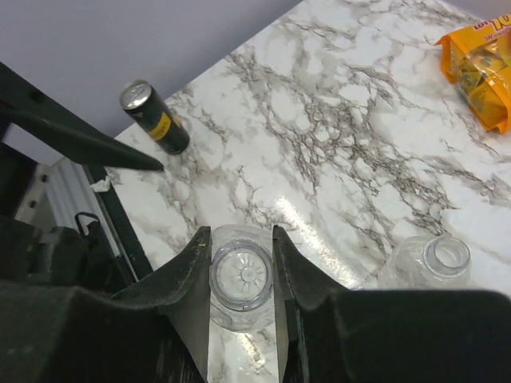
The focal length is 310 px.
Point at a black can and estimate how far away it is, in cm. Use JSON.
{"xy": [140, 101], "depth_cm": 46.0}
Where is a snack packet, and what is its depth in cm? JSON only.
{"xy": [476, 51], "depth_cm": 44.5}
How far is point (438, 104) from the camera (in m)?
0.50
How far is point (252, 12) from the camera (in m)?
0.66
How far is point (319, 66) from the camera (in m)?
0.59
